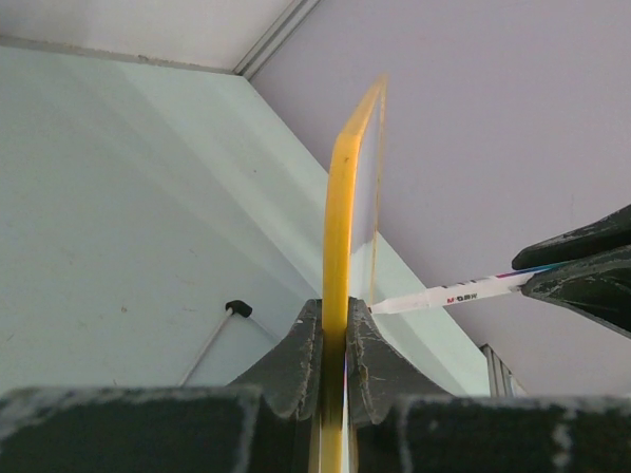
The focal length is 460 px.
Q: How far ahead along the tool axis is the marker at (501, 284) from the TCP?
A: 5.4 centimetres along the approach axis.
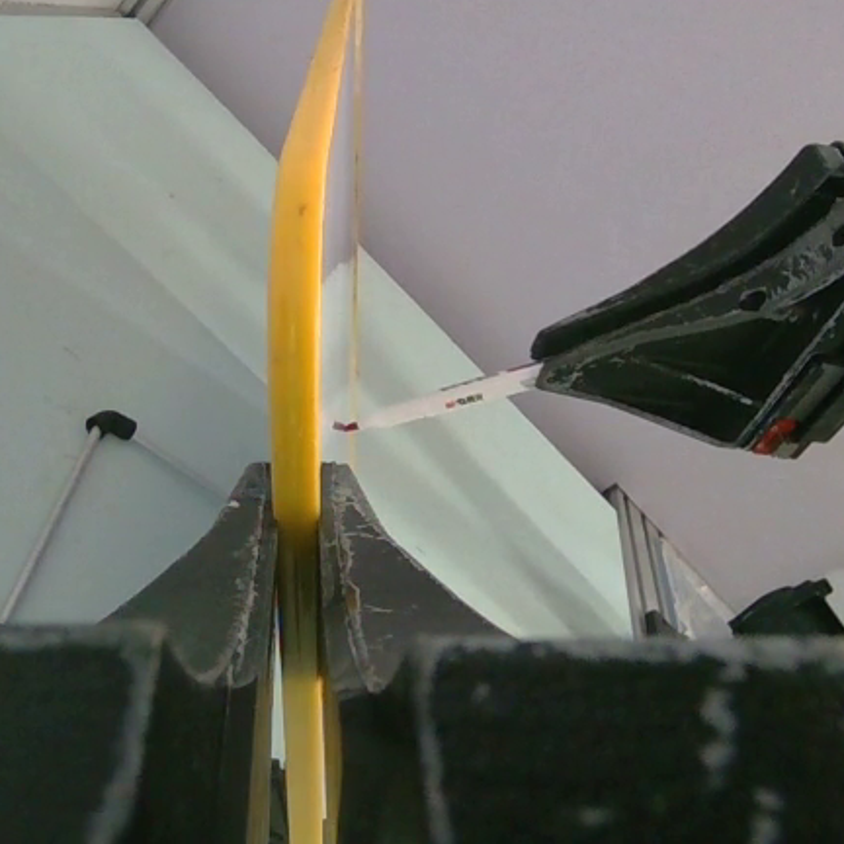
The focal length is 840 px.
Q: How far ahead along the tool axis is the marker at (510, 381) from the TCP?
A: 13.5 centimetres along the approach axis.
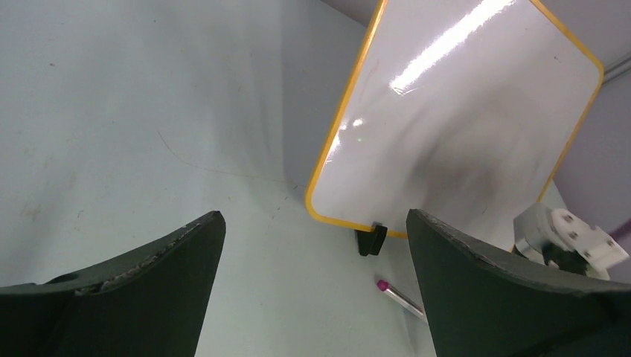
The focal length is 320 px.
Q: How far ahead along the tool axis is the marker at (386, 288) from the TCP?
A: 4.4 centimetres along the approach axis.
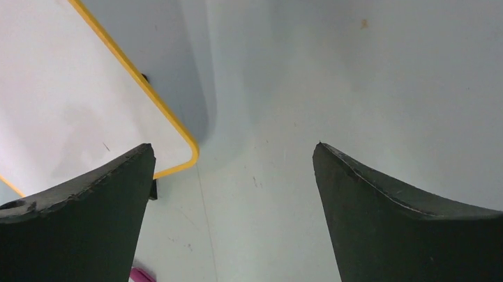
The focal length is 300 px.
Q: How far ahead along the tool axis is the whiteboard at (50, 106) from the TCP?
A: 12.9 centimetres along the approach axis.
